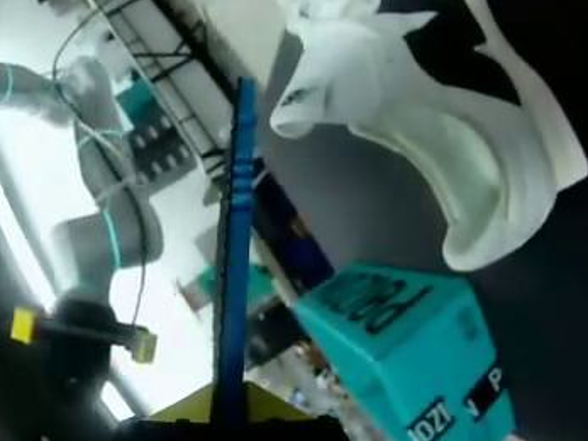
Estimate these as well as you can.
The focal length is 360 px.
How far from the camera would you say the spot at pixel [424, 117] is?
0.21 m

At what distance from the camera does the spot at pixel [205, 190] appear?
3.14 m

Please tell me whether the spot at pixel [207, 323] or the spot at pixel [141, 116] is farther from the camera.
the spot at pixel [207, 323]

